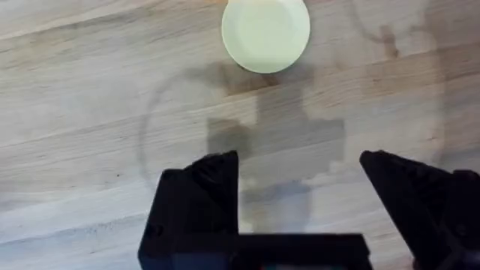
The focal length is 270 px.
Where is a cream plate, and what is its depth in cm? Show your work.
Pixel: (265, 34)
Edges: (222, 36), (309, 36)
Size in pixels = 309 - 222 = 87 px
True size ≈ 11.4 cm
Depth = focal length × true size / size in pixels = 270 × 11.4 / 87 = 35.4 cm
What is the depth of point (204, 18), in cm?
36.0
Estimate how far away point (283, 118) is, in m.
0.38
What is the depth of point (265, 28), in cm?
36.0
